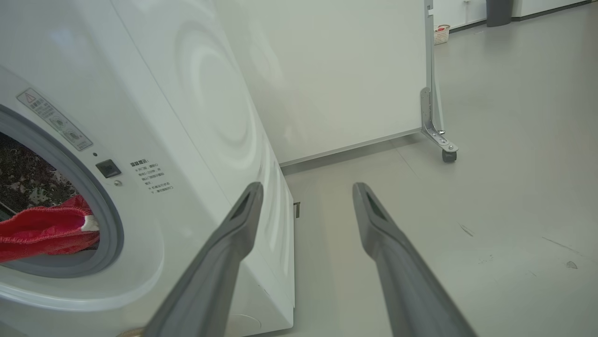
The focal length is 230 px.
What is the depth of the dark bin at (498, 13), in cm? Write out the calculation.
Actual size ≈ 24.4 cm
Endpoints: (487, 13), (511, 13)
Apparent size = 511 - 487 = 24 px
Depth = focal length * actual size / apparent size = 230 * 24.4 / 24 = 233.8 cm
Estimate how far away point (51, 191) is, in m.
0.532
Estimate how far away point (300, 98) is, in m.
0.831
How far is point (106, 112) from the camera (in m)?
0.226
